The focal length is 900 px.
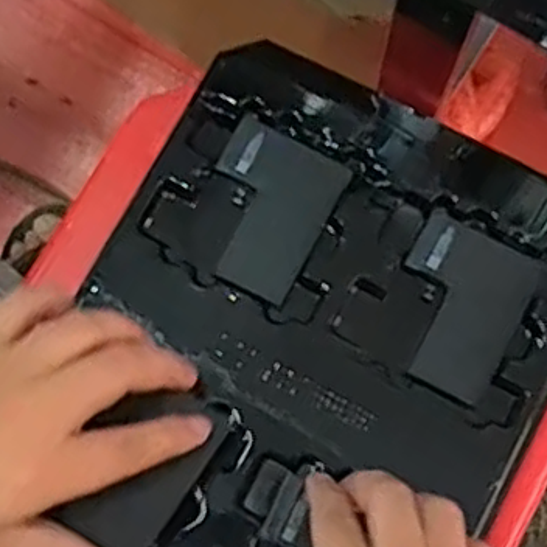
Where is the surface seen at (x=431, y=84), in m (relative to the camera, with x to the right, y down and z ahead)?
(0.086, -0.103, 0.496)

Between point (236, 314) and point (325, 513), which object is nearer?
point (325, 513)

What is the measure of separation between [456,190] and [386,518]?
16.6cm

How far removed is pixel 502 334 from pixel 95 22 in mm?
801

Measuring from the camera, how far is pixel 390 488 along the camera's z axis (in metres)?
0.35

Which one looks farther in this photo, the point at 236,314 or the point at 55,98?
the point at 55,98

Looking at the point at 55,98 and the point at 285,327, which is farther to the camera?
the point at 55,98

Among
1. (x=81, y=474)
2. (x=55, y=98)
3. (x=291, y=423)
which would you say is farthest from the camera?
(x=55, y=98)

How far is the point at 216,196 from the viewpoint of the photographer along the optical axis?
1.437 feet

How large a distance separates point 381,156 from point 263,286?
8.6 cm

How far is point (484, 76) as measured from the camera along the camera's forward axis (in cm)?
93.8

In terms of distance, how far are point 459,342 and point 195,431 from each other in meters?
0.14

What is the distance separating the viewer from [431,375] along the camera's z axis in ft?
1.36

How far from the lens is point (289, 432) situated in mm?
400

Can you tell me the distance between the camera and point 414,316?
1.385 ft

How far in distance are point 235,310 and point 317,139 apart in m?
0.09

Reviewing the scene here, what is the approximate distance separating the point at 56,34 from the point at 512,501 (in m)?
0.83

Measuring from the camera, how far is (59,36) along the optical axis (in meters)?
1.09

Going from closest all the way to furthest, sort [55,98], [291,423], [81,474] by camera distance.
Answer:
[81,474]
[291,423]
[55,98]

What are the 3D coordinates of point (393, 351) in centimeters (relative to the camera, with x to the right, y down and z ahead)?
(5.6, 3.7, 41.6)

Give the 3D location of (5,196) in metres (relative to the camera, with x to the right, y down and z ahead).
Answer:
(-0.308, -0.088, 1.043)

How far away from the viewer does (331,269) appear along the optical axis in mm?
428

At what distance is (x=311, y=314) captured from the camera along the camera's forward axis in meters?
0.42
